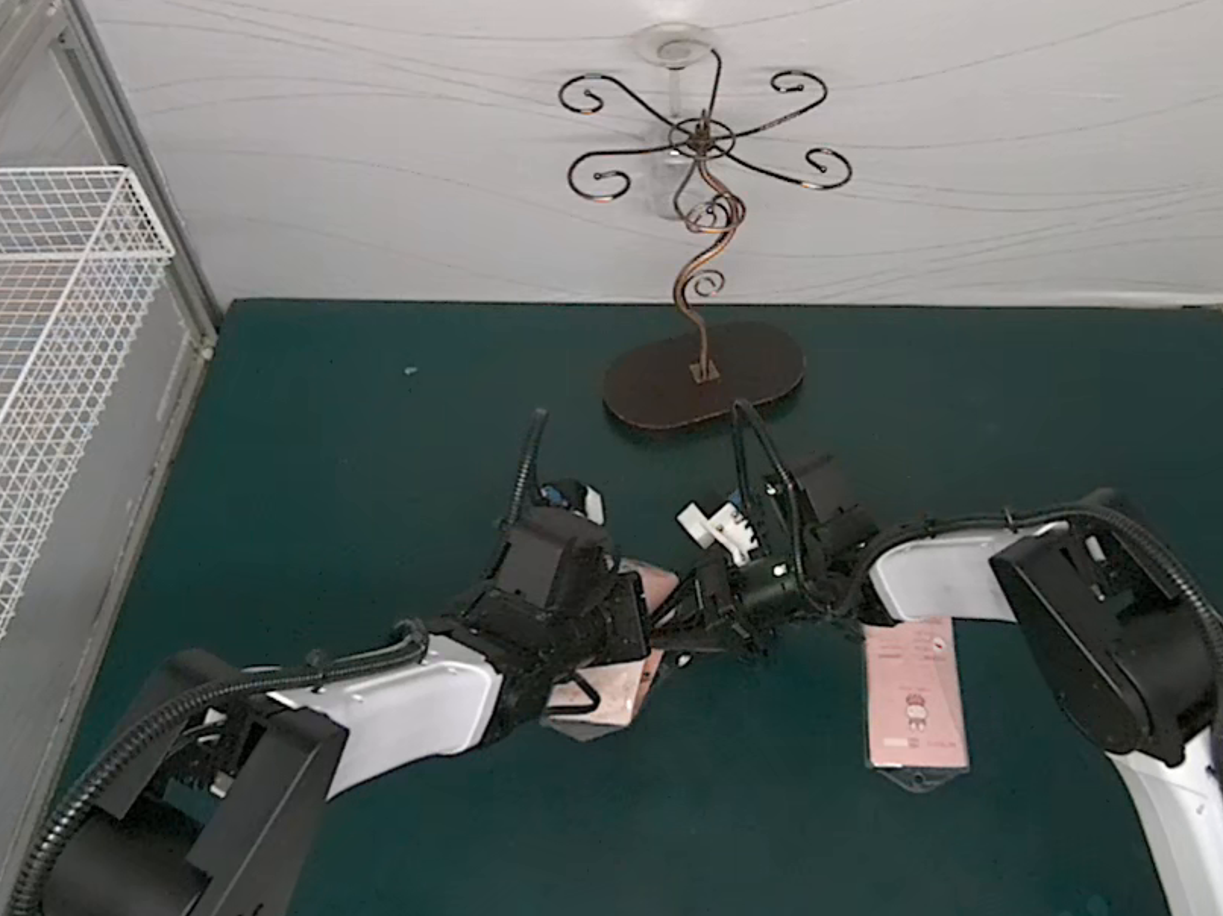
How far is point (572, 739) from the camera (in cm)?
89.4
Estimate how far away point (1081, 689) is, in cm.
60.3
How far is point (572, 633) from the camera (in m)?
0.795
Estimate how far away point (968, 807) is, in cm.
89.8
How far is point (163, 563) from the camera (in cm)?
103.4
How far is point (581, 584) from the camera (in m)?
0.761
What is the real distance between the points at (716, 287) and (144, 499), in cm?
63.0
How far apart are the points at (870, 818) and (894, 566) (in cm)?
24.8
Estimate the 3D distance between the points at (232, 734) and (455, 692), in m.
0.137
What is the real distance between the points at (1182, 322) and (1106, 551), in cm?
69.8
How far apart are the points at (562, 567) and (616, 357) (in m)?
0.474
